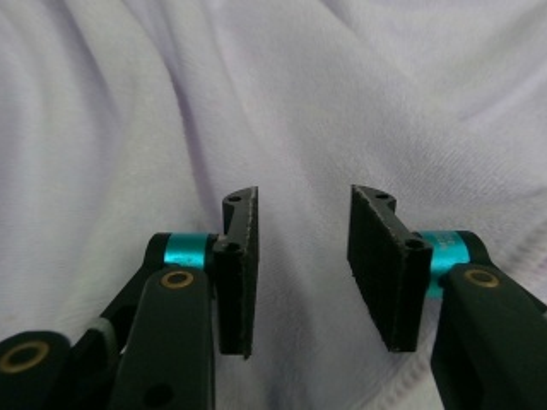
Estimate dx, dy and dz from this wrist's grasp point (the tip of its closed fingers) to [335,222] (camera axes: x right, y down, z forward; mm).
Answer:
(15, 0, 17)

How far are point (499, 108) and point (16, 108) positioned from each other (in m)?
0.206

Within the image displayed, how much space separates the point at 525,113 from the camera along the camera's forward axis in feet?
0.530

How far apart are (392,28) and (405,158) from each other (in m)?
0.079

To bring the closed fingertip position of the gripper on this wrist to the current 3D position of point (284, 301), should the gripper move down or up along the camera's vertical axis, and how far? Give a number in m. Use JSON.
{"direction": "down", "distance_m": 0.024}

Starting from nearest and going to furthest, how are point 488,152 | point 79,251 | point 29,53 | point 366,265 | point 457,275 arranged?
point 457,275
point 366,265
point 79,251
point 488,152
point 29,53

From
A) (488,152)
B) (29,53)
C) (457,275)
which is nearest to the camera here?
(457,275)

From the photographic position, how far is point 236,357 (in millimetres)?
97

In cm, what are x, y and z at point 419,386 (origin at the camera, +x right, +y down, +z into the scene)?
(3.4, 4.2, 8.6)

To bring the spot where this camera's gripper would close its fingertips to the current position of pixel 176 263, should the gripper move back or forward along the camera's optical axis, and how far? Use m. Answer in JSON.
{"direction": "back", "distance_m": 0.034}

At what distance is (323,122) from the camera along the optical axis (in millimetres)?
146

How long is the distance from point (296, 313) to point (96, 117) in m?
0.112

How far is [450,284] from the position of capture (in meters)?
0.069

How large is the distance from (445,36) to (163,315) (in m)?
0.188

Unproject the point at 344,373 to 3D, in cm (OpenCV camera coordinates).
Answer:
(1.7, 4.1, 9.0)

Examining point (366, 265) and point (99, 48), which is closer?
point (366, 265)

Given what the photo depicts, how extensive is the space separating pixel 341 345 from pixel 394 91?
4.20 inches

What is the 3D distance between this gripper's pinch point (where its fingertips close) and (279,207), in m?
0.017

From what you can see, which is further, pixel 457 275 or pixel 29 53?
pixel 29 53

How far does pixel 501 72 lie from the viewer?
17.2cm

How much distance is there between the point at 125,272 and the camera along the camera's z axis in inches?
3.89

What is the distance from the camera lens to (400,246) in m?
0.075

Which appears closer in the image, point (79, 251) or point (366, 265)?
point (366, 265)

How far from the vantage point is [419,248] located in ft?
0.241

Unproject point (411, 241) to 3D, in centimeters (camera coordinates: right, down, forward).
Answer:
(2.8, 0.8, 7.7)

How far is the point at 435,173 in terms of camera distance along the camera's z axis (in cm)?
14.1

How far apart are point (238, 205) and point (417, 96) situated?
0.104 meters
